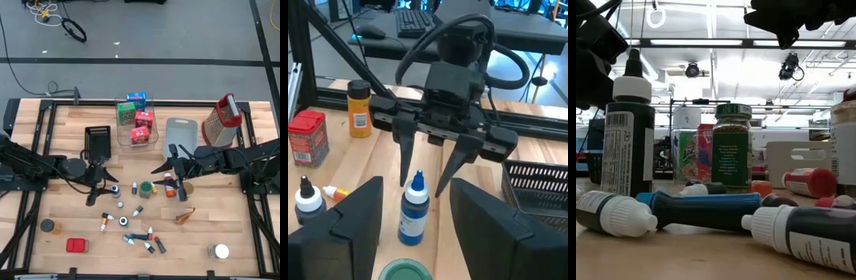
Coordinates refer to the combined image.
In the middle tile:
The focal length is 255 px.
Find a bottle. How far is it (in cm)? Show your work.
Position in the image: (414, 208)
Opposite edges: (401, 206), (427, 209)
Size in pixels = √((427 - 401)² + (209 - 206)²) = 26 px
True size ≈ 3.2 cm
Distance from the camera = focal length × true size / size in pixels = 255 × 3.2 / 26 = 31.4 cm
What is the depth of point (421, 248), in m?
0.34
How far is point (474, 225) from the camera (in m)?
0.08
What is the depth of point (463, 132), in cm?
30.7
